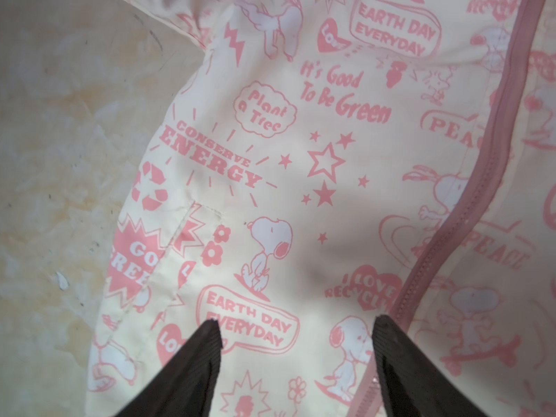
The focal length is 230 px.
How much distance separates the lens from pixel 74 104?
0.23 meters

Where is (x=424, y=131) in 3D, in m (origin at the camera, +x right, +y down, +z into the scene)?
(0.090, -0.044, 0.137)

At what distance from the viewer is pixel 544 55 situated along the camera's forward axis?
0.13m

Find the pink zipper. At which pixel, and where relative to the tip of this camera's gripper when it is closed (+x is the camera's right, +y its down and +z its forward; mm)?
(492,172), offset (115, -68, 29)

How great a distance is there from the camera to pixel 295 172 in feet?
0.50

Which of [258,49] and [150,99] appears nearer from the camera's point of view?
[258,49]

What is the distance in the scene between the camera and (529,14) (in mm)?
134

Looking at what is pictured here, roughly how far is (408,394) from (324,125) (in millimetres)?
134

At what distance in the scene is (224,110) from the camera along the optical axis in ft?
0.55

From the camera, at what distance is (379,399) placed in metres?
0.15

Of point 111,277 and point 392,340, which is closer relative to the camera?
point 392,340

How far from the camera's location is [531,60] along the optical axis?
0.13 meters

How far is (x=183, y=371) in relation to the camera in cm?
7.0

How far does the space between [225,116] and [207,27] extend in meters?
0.07

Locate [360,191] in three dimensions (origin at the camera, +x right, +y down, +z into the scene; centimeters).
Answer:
(5.3, -1.0, 14.4)

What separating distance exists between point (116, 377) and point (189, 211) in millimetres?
122

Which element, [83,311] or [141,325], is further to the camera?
[83,311]

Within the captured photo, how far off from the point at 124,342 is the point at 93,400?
4.7cm
